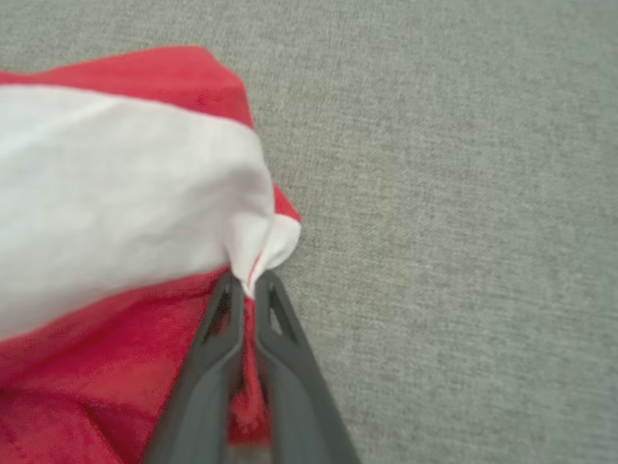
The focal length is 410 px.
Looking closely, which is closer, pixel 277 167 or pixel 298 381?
pixel 298 381

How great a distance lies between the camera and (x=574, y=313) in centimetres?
11.7

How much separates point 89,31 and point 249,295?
128mm

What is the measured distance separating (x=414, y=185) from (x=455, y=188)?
0.040 ft

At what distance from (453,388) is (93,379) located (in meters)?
0.08

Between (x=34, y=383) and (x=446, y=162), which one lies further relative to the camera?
(x=446, y=162)

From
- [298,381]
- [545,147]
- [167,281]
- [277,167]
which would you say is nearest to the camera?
[298,381]

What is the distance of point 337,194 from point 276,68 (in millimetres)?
57

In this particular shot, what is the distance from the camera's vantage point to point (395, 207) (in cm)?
12.5

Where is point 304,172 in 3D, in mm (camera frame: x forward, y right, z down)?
(126, -2, -18)

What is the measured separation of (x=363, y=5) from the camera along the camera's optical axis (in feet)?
0.58

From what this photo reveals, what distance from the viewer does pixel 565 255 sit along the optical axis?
0.12 m

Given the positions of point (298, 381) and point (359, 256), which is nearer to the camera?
point (298, 381)

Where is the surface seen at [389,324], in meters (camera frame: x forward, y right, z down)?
(0.107, 0.020, 0.024)

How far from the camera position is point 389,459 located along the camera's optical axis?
0.09 m

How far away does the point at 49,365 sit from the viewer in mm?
84

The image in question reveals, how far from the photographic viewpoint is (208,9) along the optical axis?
0.16m

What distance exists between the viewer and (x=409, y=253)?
0.12 meters

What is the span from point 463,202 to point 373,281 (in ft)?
0.13

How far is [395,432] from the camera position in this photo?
0.10 m

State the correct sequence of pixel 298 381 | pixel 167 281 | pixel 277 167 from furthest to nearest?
pixel 277 167
pixel 167 281
pixel 298 381

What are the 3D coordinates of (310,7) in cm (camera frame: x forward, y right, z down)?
(17.0, 0.0, -9.1)

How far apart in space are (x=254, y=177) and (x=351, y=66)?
7.8 centimetres
